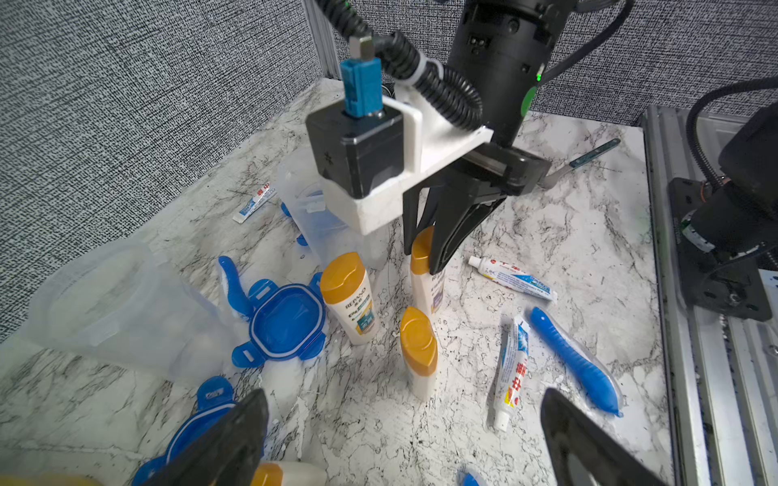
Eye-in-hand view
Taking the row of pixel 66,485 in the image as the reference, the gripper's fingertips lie above it.
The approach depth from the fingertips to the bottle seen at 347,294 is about 113 mm.
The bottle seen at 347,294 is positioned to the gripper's left.
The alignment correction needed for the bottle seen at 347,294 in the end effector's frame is 40 mm left and 40 mm down.
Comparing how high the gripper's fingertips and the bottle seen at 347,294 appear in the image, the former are lower.
